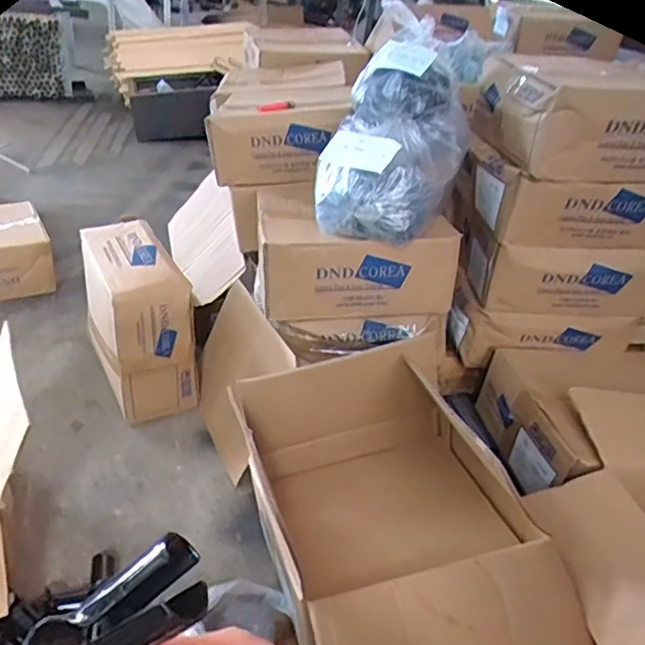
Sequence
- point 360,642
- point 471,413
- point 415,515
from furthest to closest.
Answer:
point 471,413, point 415,515, point 360,642

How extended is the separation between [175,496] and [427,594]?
485mm

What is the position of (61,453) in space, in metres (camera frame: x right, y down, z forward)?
(-0.467, 0.235, 1.042)

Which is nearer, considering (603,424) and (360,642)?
(360,642)

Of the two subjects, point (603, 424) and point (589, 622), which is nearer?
point (589, 622)

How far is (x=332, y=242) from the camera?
36.70 inches

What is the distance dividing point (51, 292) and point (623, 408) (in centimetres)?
133.3

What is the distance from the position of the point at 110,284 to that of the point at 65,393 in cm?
31.1

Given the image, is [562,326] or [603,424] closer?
[603,424]

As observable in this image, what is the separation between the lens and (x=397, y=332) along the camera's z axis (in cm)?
101.4

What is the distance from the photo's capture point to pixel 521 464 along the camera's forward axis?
959 mm

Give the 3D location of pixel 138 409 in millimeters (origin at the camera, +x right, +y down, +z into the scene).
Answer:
(-349, 165, 1108)

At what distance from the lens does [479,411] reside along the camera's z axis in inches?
43.74

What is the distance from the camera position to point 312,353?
40.08 inches

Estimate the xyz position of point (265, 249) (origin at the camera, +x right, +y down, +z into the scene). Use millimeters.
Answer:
(-92, -118, 934)

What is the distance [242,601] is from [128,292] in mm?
528

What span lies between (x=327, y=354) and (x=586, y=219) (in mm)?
475

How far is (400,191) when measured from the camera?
2.905 feet

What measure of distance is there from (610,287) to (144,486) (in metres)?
0.856

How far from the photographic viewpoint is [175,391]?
1122mm

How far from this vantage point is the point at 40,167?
247.8cm

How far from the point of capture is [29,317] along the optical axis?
4.584 feet

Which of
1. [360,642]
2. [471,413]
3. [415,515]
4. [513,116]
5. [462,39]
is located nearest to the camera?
[360,642]
